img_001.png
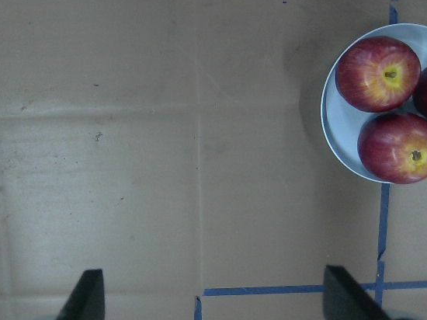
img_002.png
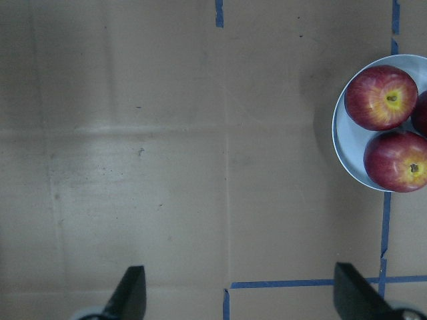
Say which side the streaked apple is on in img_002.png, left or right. Right
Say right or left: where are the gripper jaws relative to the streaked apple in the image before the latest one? Left
